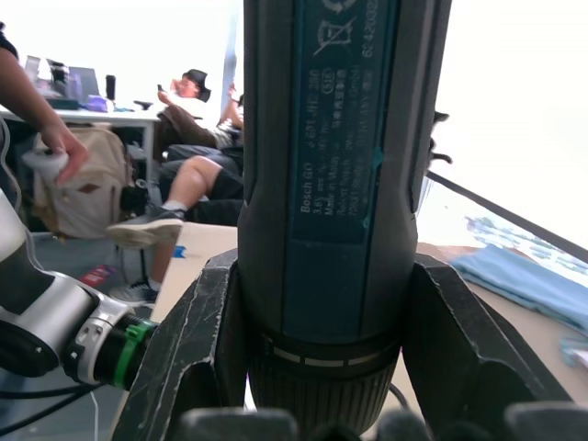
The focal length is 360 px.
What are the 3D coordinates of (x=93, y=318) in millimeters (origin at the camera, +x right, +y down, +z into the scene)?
(-165, 84, 297)

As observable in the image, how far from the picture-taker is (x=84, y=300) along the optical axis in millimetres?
300

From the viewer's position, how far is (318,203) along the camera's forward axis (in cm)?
6.2

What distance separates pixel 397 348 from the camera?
0.081m

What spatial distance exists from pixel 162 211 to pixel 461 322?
124.0 cm

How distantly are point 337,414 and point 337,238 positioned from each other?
45 millimetres

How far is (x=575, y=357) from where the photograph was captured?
52.3cm

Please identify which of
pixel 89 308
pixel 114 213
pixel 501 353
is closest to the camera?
pixel 501 353

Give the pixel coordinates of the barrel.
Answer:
(322, 185)

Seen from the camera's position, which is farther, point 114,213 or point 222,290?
point 114,213

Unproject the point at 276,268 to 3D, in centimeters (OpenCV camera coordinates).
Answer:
(-0.3, 1.0, 6.8)

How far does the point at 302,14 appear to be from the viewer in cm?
5.5

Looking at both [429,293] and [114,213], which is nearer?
[429,293]

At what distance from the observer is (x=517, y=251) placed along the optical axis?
84.9 centimetres

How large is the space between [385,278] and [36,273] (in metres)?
0.308

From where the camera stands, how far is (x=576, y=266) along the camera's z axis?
0.871 metres

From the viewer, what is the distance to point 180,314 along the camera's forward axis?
2.56 inches

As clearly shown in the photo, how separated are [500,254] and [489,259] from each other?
6.1 centimetres
